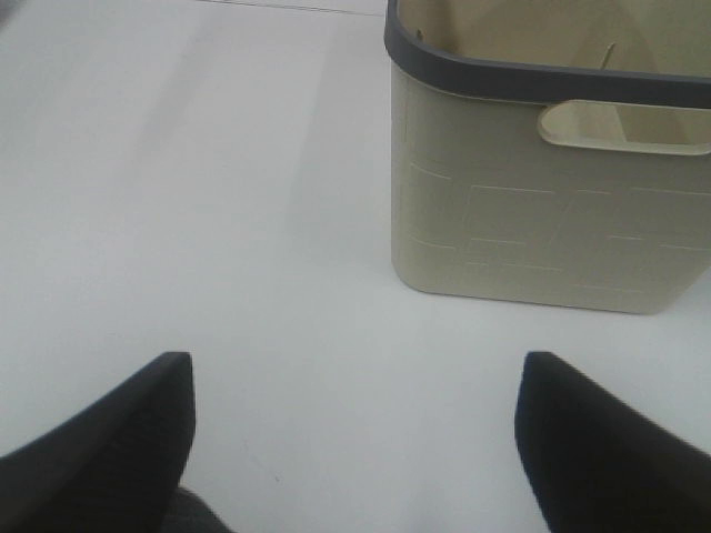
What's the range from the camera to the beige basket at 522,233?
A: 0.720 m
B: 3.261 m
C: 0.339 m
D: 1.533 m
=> C
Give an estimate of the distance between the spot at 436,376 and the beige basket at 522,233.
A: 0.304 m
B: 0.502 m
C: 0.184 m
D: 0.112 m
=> D
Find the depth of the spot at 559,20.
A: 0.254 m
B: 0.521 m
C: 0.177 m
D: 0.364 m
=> B
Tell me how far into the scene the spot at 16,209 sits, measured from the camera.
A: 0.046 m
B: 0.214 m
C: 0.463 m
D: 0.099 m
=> C
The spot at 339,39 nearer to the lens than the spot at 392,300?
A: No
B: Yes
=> A
